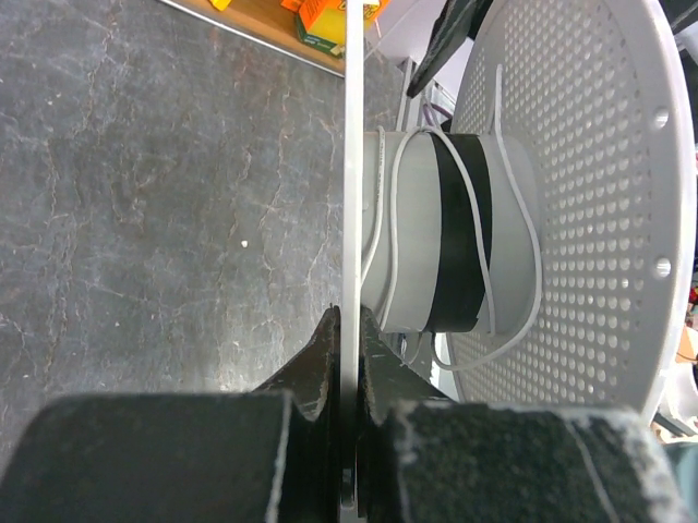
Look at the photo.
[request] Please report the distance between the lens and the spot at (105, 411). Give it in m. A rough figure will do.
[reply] 0.03 m
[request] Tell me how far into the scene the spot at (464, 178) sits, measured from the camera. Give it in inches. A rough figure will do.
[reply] 5 in
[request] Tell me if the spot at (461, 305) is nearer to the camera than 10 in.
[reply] yes
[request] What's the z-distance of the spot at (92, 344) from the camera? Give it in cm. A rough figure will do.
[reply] 31 cm
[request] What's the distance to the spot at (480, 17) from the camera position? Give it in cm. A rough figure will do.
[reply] 25 cm
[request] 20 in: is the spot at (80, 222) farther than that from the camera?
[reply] no
